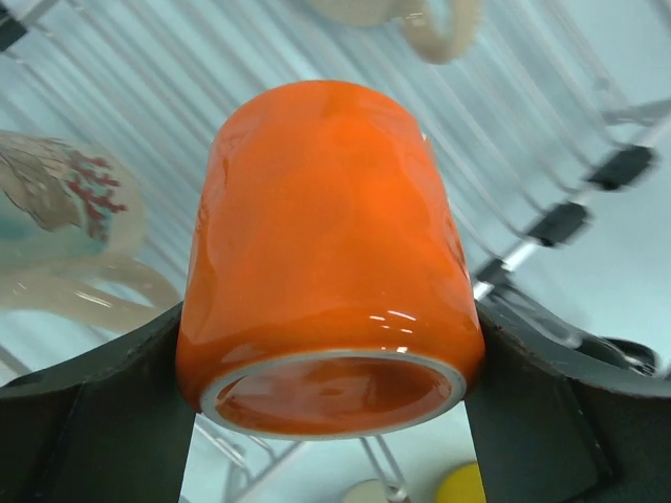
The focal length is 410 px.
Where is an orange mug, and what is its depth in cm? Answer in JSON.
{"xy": [329, 319], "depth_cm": 8.2}
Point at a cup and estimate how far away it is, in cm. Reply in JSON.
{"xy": [70, 201], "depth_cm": 17.8}
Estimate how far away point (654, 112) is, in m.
0.289
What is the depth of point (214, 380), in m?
0.091
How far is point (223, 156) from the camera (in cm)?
12.2
